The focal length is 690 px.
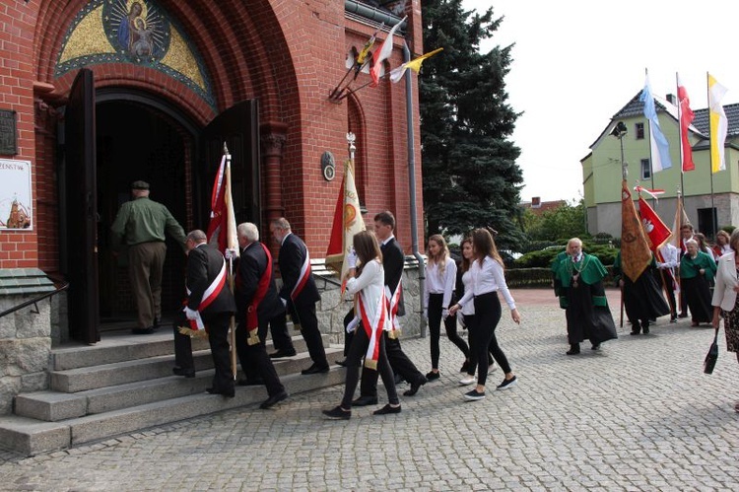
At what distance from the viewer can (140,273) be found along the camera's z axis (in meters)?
8.31

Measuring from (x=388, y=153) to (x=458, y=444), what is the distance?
8.56 m

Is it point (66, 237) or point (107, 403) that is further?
point (66, 237)

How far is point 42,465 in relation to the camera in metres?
5.35

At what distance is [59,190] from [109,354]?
84.5 inches

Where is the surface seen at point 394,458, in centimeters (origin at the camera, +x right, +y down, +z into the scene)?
(19, 164, 534)

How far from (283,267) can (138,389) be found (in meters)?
2.19

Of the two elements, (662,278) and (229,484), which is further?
(662,278)

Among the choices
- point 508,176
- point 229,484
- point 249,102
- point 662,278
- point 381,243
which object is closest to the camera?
point 229,484

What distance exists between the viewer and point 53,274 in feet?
25.8

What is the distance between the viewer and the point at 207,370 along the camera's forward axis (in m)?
7.70

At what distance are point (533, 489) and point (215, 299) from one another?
11.8 ft

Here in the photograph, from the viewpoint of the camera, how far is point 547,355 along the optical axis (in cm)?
1035

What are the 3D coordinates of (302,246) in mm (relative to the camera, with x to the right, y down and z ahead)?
(-788, 0, 8078)

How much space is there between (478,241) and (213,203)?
3.05 metres

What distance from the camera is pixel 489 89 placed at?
75.2 feet

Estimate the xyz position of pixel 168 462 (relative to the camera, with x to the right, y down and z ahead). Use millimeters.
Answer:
(-1576, 1704, 5441)

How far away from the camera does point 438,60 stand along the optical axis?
75.8 feet

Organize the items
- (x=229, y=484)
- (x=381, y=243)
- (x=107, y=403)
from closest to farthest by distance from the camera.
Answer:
(x=229, y=484) < (x=107, y=403) < (x=381, y=243)

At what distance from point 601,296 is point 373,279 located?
5045 millimetres

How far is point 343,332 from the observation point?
426 inches

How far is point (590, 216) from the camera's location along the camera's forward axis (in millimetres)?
50125
